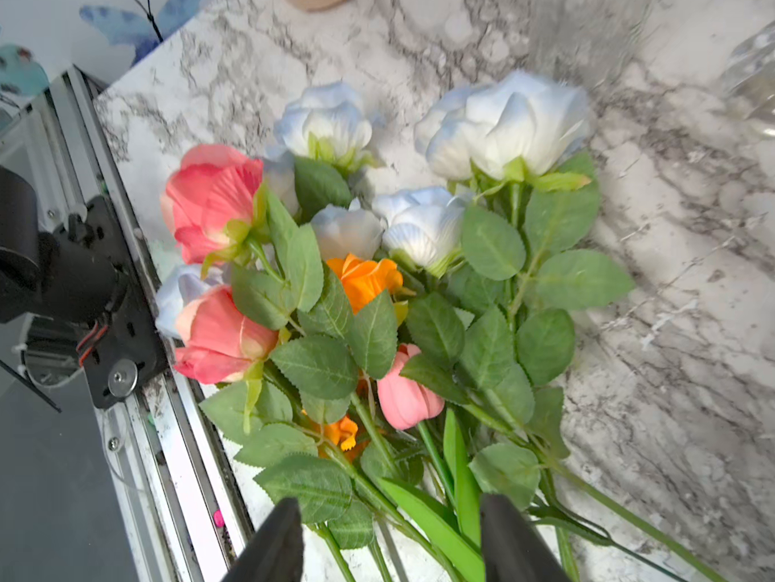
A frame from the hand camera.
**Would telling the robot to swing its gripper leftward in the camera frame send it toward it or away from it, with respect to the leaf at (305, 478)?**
toward it

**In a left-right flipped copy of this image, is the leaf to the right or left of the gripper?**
right

